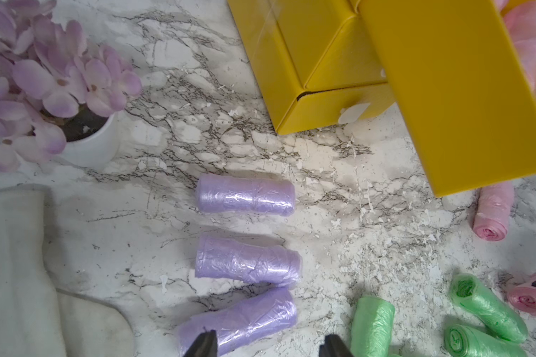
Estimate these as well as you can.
(1) Camera distance of the purple rolls @ <243, 264>?
Solution: Its depth is about 21.7 cm.
(2) The purple rolls @ <243, 264> — real length?
Solution: Estimated 9.8 cm.
